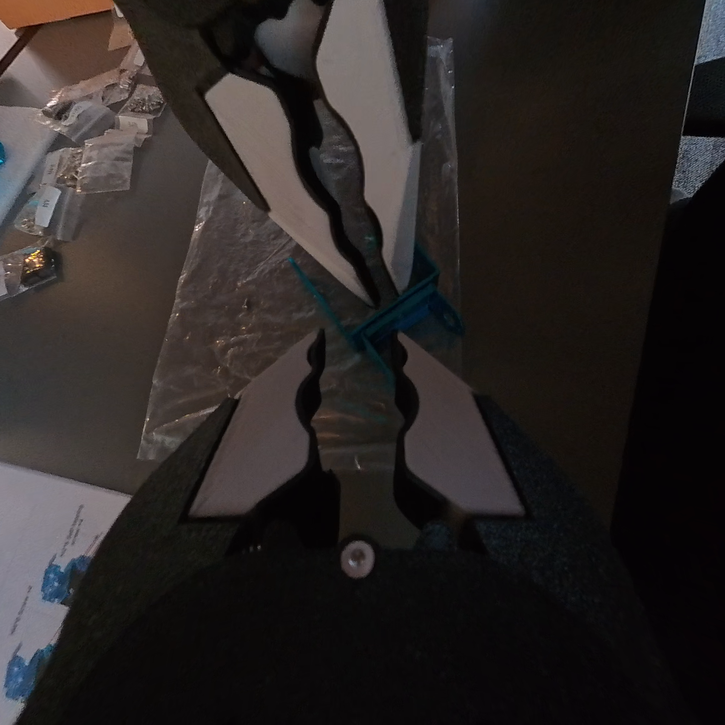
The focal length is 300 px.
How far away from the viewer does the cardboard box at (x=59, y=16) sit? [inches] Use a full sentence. The estimated depth of the cardboard box at (x=59, y=16) from the camera is 12.2in.
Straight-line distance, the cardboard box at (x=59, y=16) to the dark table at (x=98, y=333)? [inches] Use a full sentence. As the crow flies, the cardboard box at (x=59, y=16) to the dark table at (x=98, y=333) is 14.8in.
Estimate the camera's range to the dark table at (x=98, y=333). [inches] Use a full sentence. The dark table at (x=98, y=333) is at a depth of 7.8in.
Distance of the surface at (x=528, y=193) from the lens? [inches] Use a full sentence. The range from the camera to the surface at (x=528, y=193) is 7.0in.
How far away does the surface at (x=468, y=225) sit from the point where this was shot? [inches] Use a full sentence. The depth of the surface at (x=468, y=225) is 7.0in.
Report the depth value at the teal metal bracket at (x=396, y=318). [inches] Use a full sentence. In this image, the depth of the teal metal bracket at (x=396, y=318) is roughly 5.8in.
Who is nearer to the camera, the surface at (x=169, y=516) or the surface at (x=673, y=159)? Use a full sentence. In the comparison between the surface at (x=169, y=516) and the surface at (x=673, y=159), the closer to the camera is the surface at (x=169, y=516).
